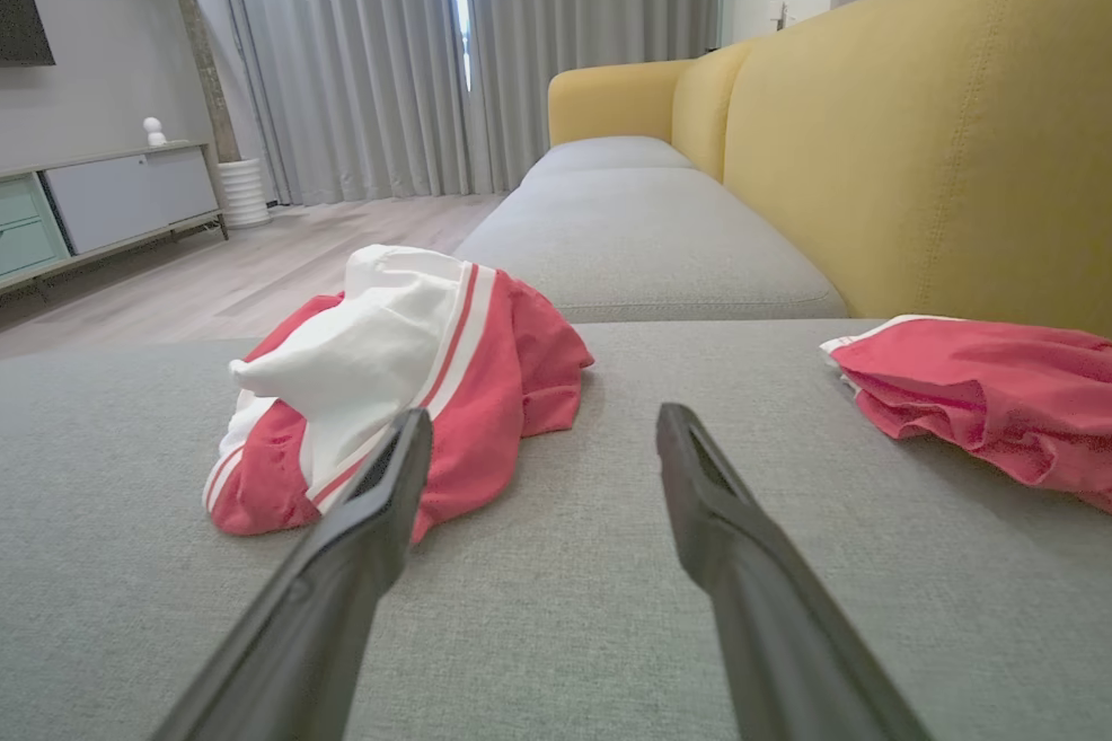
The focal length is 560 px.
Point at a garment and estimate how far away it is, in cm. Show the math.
Position in the image: (438, 336)
Edge pixels: (247, 534), (524, 285)
Span in pixels = √((524 - 247)² + (534 - 285)²) = 372 px
Physical span ≈ 18.5 cm
Distance from the camera = focal length × physical span / span in pixels = 560 × 18.5 / 372 = 27.8 cm
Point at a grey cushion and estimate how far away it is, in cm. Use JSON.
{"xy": [638, 243], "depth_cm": 74.7}
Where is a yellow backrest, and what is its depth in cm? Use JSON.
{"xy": [994, 124], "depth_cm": 48.7}
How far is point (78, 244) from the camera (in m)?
2.060
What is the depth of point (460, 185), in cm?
371.9
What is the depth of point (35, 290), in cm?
225.5
